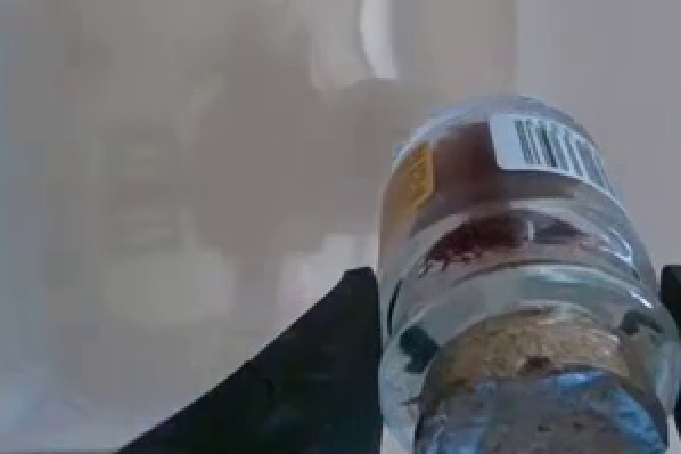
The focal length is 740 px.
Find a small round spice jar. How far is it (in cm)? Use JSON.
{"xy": [534, 354], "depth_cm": 7.6}
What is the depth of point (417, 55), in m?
0.178
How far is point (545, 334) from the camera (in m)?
0.078
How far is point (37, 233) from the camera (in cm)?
16.1
